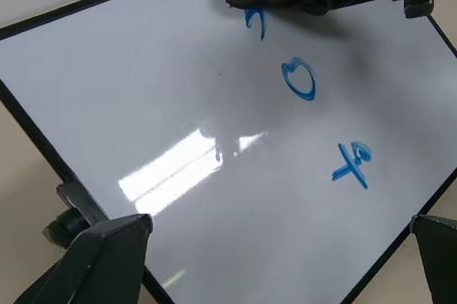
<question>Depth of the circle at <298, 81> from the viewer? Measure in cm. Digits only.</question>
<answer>21.6</answer>
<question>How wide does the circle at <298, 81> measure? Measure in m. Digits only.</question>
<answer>0.026</answer>
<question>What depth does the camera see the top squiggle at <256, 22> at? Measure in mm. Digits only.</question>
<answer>214</answer>
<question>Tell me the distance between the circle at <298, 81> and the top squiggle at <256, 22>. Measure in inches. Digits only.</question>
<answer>1.6</answer>
